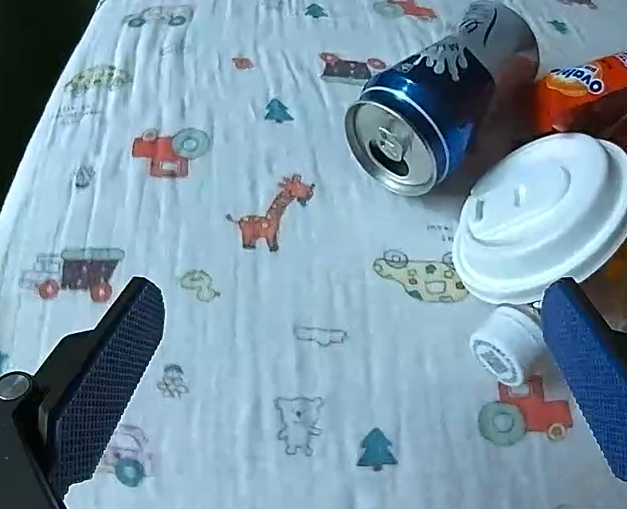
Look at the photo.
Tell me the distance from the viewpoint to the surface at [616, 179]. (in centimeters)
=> Around 16.5 centimeters.
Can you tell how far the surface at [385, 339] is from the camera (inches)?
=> Somewhere near 8.5 inches.
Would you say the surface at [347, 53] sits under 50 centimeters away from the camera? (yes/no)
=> yes
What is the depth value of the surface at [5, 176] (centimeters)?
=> I'd estimate 63.3 centimeters.
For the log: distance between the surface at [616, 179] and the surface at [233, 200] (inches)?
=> The distance is about 7.0 inches.
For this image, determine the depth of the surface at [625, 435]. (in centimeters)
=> 7.2 centimeters or so.
